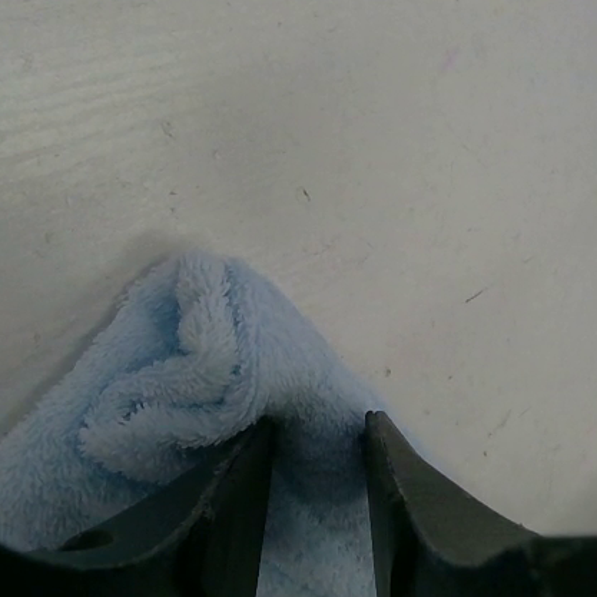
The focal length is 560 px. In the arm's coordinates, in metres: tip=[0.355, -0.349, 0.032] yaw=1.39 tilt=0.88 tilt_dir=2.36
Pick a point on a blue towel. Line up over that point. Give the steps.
Blue towel: pixel (205, 351)
Where the gripper would land: (317, 417)
Gap right in the picture: about -0.029 m
Gap up in the picture: about 0.020 m
Picture right, in the arm's axes = (cos(yaw), sin(yaw)) = (cos(1.39), sin(1.39)) = (0.180, 0.984)
Picture up, in the arm's axes = (-sin(yaw), cos(yaw)) = (-0.984, 0.180)
Move = gap right * picture right + gap up * picture up = -0.029 * (0.180, 0.984) + 0.020 * (-0.984, 0.180) = (-0.025, -0.025) m
Target = tip + move = (0.355, -0.349) + (-0.025, -0.025) = (0.330, -0.374) m
Length of the move = sqrt((-0.025)^2 + (-0.025)^2) = 0.035 m
Lined up already (within 0.02 m)? 0.035 >= 0.02, so no
